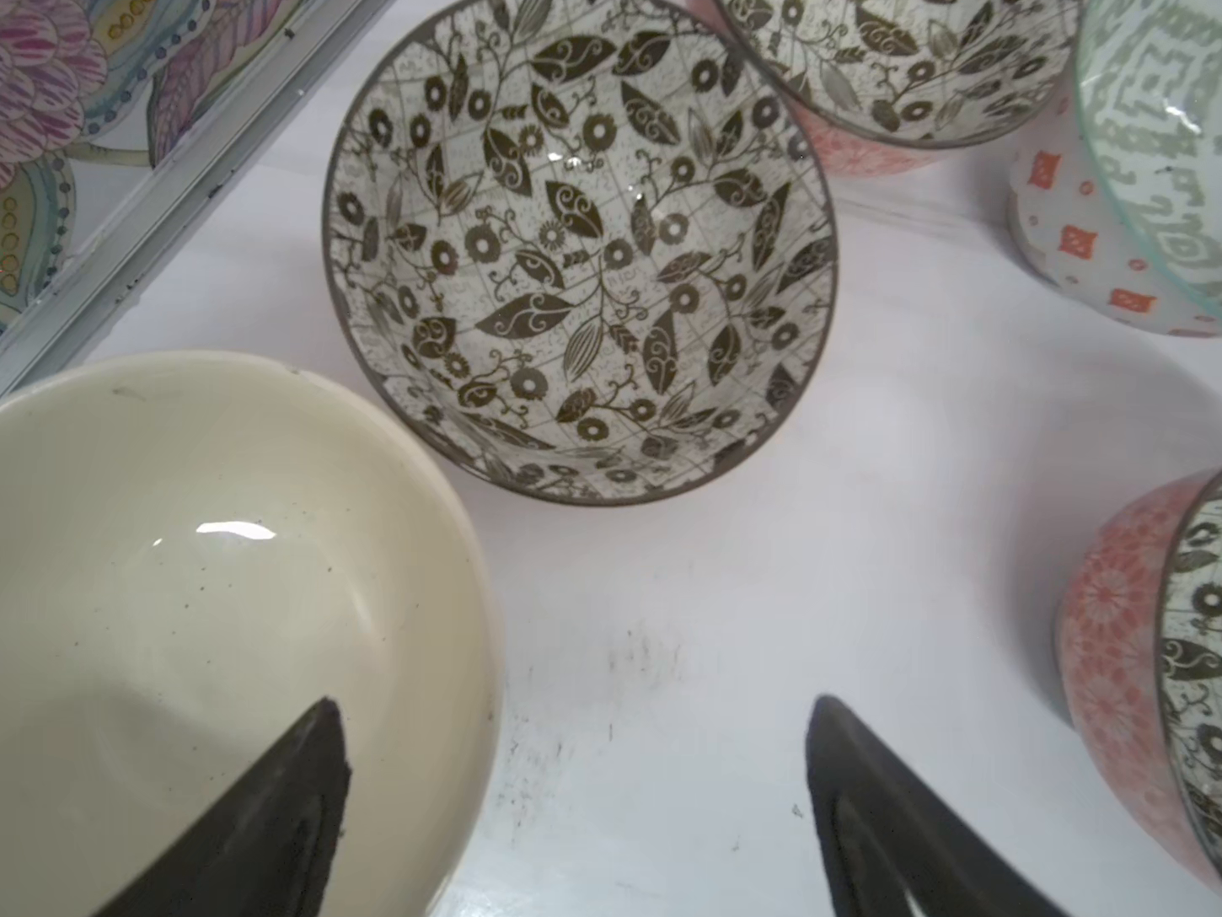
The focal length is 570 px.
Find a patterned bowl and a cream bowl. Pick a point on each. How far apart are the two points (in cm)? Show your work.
Patterned bowl: at (583, 249), depth ≈ 17.6 cm
Cream bowl: at (184, 548), depth ≈ 15.4 cm
Gap in the image plane ≈ 13.5 cm
Depth gap = 17.6 − 15.4 = 2.2 cm
Straight-line distance = √(gap in the image plane² + depth gap²) = √(13.5² + 2.2²) = 13.7 cm
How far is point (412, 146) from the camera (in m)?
0.140
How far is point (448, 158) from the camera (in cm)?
15.3
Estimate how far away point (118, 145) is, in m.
0.201
